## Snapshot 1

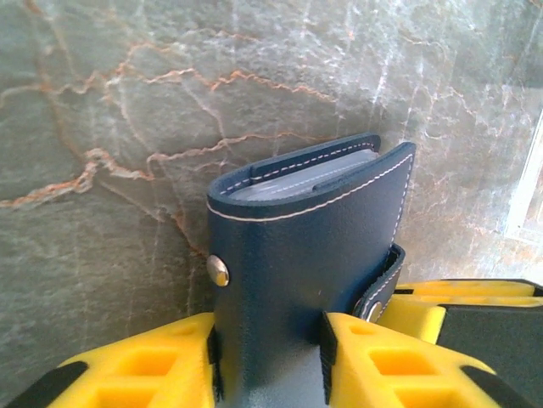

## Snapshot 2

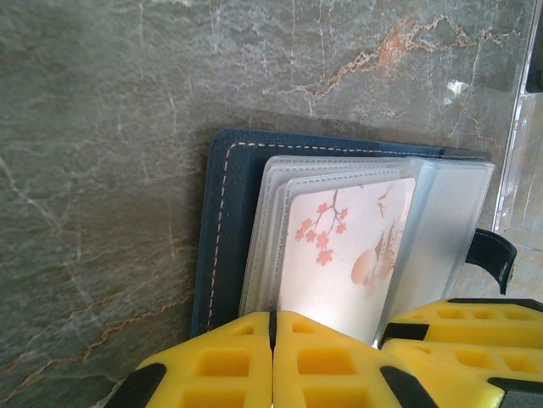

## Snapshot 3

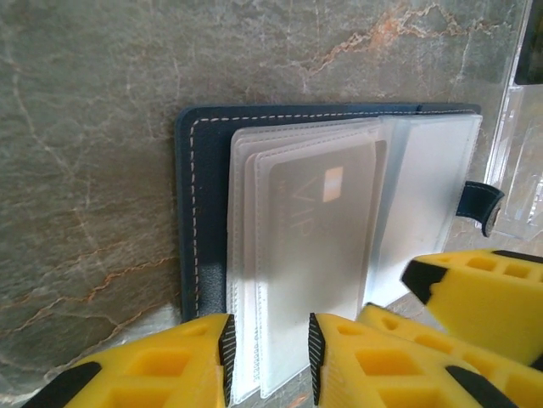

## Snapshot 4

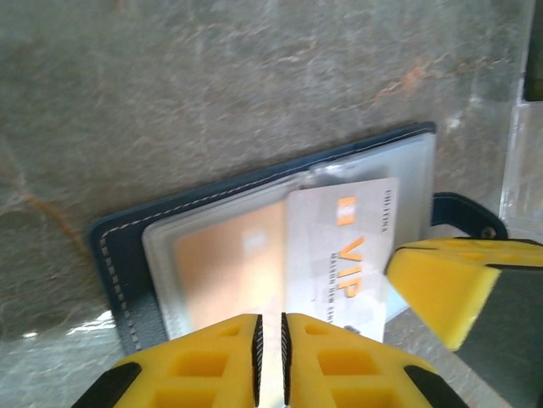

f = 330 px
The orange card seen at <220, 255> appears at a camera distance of 109 millimeters.
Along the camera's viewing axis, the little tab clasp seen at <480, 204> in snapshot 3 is 175 millimeters out.
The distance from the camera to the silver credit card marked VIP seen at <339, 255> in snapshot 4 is 135 millimeters.
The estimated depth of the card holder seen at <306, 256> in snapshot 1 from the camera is 73 millimeters.
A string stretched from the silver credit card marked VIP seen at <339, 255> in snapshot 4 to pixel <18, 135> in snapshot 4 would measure 111 millimeters.
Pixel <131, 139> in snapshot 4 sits 88 millimeters from the camera.
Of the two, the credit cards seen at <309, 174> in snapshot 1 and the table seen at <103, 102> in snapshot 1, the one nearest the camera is the table.
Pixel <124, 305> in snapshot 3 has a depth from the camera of 88 millimeters.
